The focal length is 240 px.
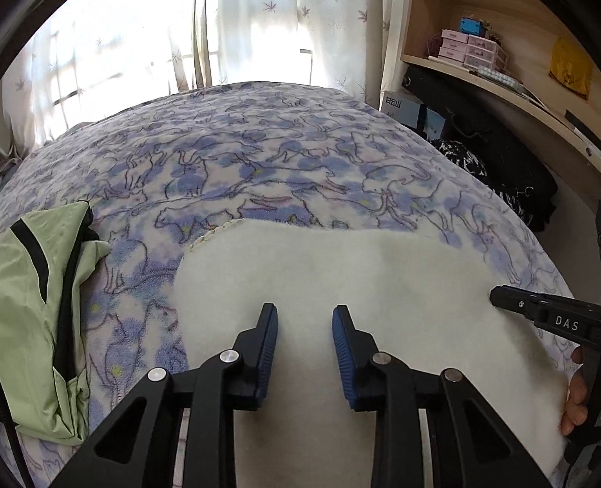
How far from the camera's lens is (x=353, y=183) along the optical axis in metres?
0.35

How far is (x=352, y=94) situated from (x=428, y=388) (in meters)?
1.13

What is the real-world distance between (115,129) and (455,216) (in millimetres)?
865

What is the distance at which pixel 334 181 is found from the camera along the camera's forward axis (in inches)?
13.70

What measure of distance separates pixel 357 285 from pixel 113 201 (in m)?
0.37

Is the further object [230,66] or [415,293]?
[230,66]

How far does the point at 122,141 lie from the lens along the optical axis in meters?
0.42

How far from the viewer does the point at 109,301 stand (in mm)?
186

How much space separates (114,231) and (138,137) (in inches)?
12.48

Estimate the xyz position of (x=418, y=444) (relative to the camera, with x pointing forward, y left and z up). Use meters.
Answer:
(0.037, -0.028, -0.047)

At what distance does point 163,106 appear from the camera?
0.63m

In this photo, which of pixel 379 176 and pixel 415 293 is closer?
pixel 415 293

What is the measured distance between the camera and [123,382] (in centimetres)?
13.8

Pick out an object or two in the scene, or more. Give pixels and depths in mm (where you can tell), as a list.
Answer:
- wooden shelf [509, 85]
- blue cat-print blanket [263, 159]: 374 mm
- cream fleece garment [361, 276]: 164 mm
- light green jacket [31, 312]
- curtained window [145, 45]

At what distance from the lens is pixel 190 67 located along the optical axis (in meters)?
0.74

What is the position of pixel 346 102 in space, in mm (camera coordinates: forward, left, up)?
(658, -145, 446)

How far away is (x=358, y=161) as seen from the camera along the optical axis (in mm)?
395

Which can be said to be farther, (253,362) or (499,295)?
(499,295)
